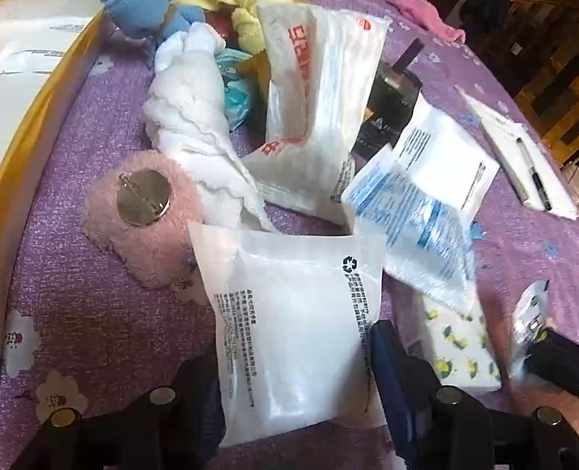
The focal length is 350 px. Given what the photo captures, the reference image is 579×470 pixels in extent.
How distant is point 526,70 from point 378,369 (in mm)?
2906

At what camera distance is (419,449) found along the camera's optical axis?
0.065 metres

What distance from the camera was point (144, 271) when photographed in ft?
0.453

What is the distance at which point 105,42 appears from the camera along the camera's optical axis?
21.3 centimetres

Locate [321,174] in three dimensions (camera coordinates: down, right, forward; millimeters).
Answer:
(-28, 15, 161)

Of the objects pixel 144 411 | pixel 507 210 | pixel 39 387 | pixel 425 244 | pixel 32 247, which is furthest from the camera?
pixel 507 210

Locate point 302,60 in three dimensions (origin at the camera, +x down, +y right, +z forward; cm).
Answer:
(-8.7, 0.6, 16.0)

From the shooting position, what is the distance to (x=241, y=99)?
0.192 meters

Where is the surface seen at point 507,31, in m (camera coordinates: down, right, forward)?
(-1.827, 1.914, 2.270)

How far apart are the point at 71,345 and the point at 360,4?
0.591 meters

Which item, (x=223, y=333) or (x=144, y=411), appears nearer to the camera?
(x=144, y=411)

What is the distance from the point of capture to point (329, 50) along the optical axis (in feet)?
0.497

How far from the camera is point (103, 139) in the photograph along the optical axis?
0.171 m

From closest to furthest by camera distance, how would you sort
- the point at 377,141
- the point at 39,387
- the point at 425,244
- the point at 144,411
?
the point at 144,411 < the point at 39,387 < the point at 425,244 < the point at 377,141

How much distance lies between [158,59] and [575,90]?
2.324 meters

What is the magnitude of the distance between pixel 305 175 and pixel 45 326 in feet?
0.443

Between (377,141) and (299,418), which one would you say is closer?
(299,418)

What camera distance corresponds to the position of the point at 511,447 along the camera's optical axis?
5.9 cm

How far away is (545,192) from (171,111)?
0.409m

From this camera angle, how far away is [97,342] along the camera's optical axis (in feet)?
0.392

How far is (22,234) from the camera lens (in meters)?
0.126
